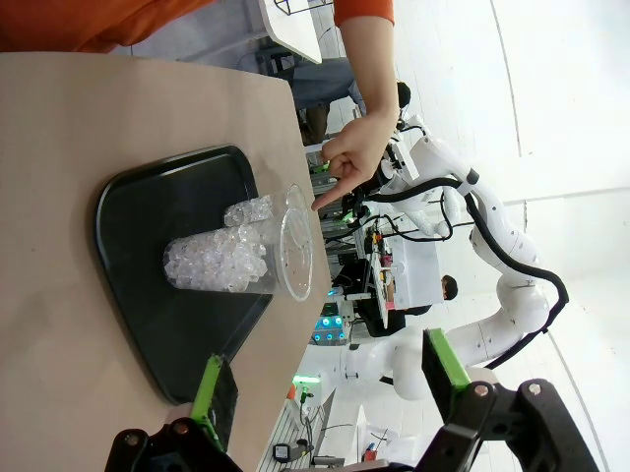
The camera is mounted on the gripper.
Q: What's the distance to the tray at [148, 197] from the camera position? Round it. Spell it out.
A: fourteen inches
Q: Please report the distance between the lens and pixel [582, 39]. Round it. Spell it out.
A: one hundred seven inches
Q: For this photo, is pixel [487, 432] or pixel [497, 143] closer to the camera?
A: pixel [487, 432]
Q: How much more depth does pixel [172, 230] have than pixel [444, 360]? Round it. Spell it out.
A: eleven inches
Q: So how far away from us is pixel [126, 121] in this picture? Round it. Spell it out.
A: twelve inches
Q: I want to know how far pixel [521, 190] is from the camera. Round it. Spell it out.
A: one hundred forty-five inches
